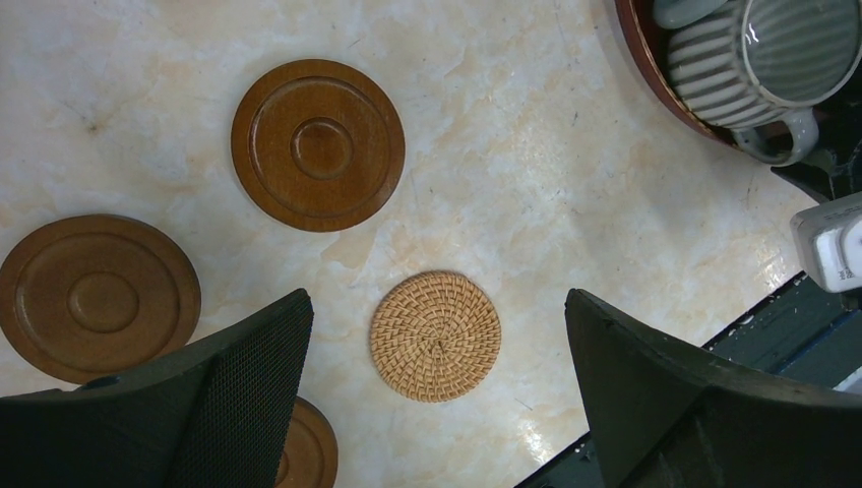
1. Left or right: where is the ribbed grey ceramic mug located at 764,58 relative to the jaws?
right
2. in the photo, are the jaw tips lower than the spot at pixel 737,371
no
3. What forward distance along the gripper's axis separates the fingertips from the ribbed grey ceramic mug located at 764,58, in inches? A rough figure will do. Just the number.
8
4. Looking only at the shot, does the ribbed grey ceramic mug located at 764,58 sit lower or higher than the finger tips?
higher
